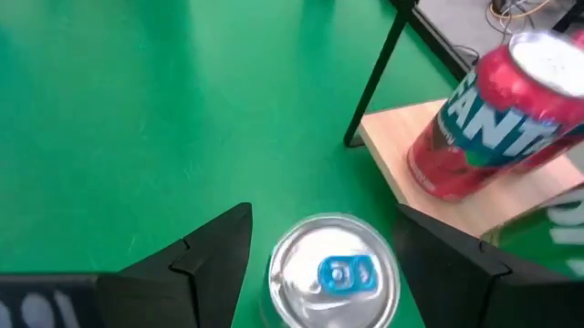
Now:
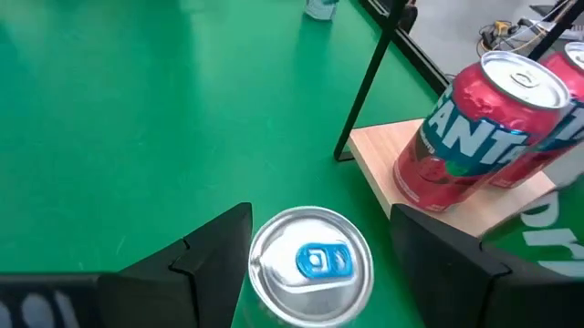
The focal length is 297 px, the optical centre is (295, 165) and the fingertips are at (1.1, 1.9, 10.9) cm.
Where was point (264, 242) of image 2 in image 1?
[283, 256]
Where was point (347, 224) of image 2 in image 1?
[369, 235]
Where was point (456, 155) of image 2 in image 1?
[477, 146]
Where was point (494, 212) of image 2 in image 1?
[514, 200]
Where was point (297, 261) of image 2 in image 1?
[319, 275]
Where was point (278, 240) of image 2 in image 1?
[298, 254]
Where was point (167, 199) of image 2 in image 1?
[174, 193]
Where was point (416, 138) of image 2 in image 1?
[433, 126]
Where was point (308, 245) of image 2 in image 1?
[330, 258]
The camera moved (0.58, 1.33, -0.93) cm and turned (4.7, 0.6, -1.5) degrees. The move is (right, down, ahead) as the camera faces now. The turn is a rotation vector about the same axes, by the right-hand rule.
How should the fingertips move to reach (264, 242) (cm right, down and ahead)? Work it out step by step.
Same point in image 1: (283, 256)
Lens distortion: small
Without the rotation = (283, 256) rotated by (-4.7, -0.6, 1.5) degrees = (277, 283)
Parallax in y = 283 − 242 = 41 px
Pixels from centre = 283 − 165 = 118 px
Depth = (focal length × move down − pixels from centre × move ahead) / parallax = (297 × 1.33 − 118 × (-0.93)) / 41 = (395.01 − (-109.74)) / 41 = 504.75 / 41 = 12.3 cm
Right of the camera = (x − centre x) × depth / focal length = (264 − 295) × 12.3 / 297 = -1.3 cm
Down from the camera = (y − centre y) × depth / focal length = (242 − 165) × 12.3 / 297 = 3.2 cm
From the fingertips = (right, down, depth) − fingertips = (-1.3, 3.2, 12.3) − (1.1, 1.9, 10.9) = (-2.4, 1.3, 1.4) cm
Would closing now pinch that exact spot? maybe
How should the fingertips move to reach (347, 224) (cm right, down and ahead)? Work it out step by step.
Same point in image 1: (369, 235)
Lens distortion: small
Without the rotation = (369, 235) rotated by (-4.7, -0.6, 1.5) degrees = (365, 263)
Parallax in y = 263 − 224 = 39 px
Pixels from centre = 263 − 165 = 98 px
Depth = (focal length × move down − pixels from centre × move ahead) / parallax = (297 × 1.33 − 98 × (-0.93)) / 39 = (395.01 − (-91.14)) / 39 = 486.15 / 39 = 12.5 cm
Right of the camera = (x − centre x) × depth / focal length = (347 − 295) × 12.5 / 297 = 2.2 cm
Down from the camera = (y − centre y) × depth / focal length = (224 − 165) × 12.5 / 297 = 2.5 cm
From the fingertips = (right, down, depth) − fingertips = (2.2, 2.5, 12.5) − (1.1, 1.9, 10.9) = (1.1, 0.6, 1.6) cm
Would closing now pinch that exact spot? maybe
